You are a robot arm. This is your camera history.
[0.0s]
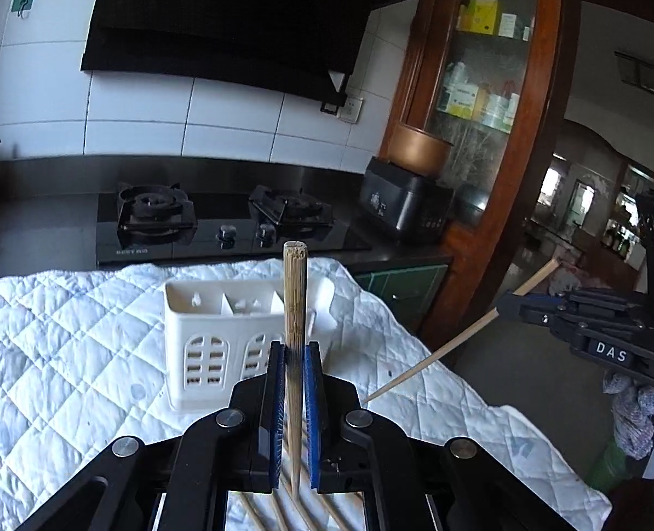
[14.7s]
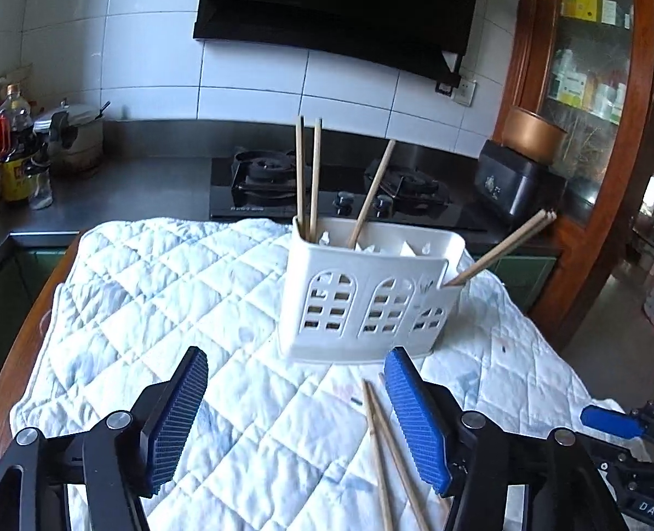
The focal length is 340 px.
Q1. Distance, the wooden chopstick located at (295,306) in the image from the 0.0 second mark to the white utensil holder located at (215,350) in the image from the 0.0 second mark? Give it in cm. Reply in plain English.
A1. It comes to 23.1 cm.

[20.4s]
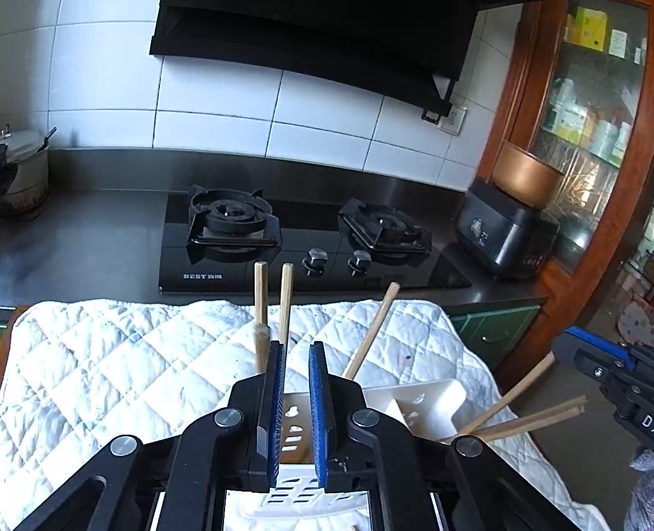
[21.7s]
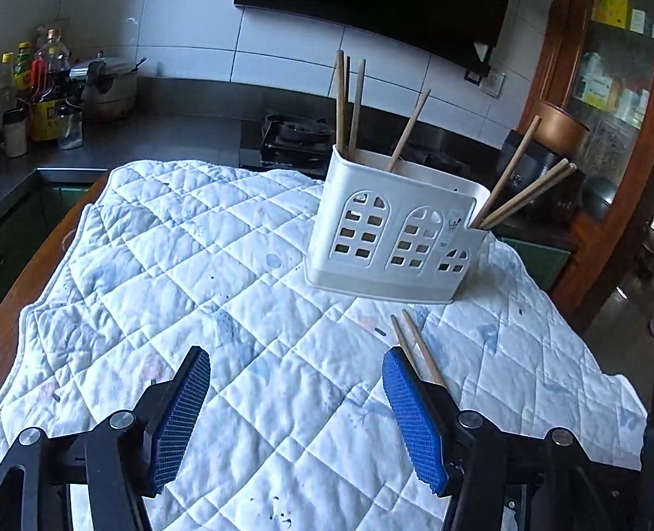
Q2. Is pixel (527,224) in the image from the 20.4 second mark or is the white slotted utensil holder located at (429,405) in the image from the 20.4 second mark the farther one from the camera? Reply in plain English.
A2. Looks like pixel (527,224) in the image from the 20.4 second mark.

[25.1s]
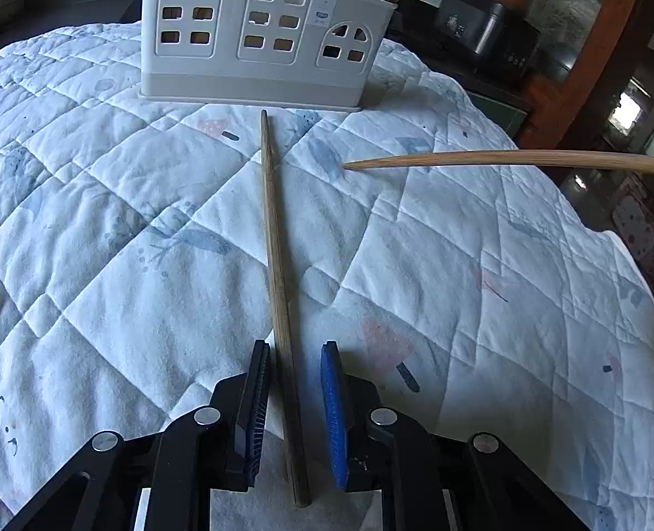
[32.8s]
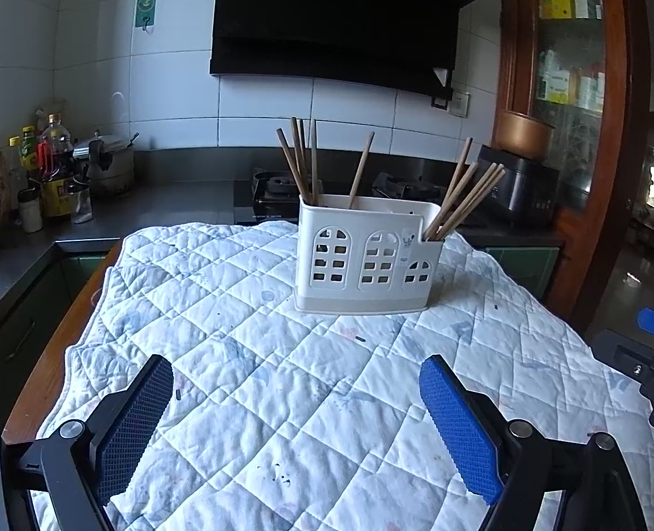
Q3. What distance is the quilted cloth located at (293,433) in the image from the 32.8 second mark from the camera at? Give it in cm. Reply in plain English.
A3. Estimated at 27.3 cm.

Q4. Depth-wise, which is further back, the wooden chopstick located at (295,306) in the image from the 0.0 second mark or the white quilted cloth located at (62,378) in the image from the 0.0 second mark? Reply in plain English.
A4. My answer is the white quilted cloth.

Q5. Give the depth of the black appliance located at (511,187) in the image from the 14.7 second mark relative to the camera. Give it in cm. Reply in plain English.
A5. It's roughly 93.5 cm from the lens.

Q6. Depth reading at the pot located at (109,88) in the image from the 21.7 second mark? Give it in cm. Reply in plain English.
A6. The pot located at (109,88) in the image from the 21.7 second mark sits about 66.5 cm away.

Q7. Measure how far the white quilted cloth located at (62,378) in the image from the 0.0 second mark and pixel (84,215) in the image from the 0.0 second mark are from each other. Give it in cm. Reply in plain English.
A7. About 58.2 cm, straight-line.

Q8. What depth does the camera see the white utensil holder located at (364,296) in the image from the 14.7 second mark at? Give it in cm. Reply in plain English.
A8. 32.1 cm, roughly.

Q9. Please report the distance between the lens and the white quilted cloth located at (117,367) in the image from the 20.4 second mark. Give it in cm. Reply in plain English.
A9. That's 34.9 cm.

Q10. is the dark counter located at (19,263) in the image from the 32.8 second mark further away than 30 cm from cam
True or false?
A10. True.

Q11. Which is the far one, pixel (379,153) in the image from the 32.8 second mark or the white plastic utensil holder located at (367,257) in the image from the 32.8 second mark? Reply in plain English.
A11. My answer is pixel (379,153) in the image from the 32.8 second mark.

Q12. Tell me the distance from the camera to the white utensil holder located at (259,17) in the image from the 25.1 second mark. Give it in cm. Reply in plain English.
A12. Approximately 18.7 cm.

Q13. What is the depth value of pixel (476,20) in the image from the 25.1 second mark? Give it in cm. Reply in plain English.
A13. Approximately 69.4 cm.

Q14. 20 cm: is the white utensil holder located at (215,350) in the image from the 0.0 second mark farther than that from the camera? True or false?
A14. True.

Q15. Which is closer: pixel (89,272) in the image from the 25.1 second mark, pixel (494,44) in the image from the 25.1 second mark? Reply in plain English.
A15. Pretty sure it's pixel (89,272) in the image from the 25.1 second mark.

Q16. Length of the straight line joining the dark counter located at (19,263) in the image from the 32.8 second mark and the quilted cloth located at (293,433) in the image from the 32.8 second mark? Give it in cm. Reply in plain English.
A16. Somewhere around 66.5 cm.

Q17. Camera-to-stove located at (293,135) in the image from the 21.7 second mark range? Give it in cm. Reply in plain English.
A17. It's roughly 81.5 cm from the lens.

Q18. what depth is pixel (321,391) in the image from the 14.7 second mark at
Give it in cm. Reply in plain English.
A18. Maybe 33.0 cm.

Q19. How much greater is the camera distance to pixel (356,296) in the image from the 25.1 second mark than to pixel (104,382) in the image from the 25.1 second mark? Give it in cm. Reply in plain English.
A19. Something like 5.8 cm.

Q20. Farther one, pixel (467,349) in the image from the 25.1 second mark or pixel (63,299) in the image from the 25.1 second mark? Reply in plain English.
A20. Pixel (467,349) in the image from the 25.1 second mark, I'd say.

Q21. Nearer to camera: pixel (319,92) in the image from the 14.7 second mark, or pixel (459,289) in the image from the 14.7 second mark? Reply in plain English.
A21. pixel (459,289) in the image from the 14.7 second mark

